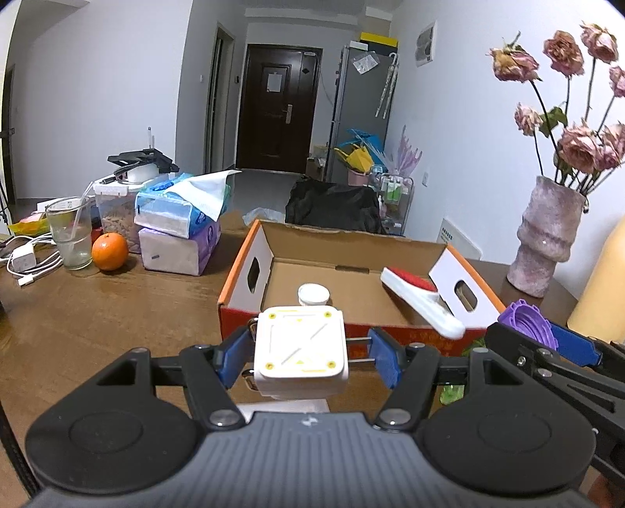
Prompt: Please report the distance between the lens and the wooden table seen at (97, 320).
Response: Estimated at 11.3 inches.

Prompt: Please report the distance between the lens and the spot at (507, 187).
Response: Estimated at 36.3 inches.

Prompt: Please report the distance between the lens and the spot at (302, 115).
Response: Estimated at 162.0 inches.

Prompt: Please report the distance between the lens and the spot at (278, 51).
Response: Estimated at 141.9 inches.

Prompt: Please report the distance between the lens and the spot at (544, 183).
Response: Estimated at 16.3 inches.

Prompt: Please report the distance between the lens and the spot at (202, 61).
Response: Estimated at 93.3 inches.

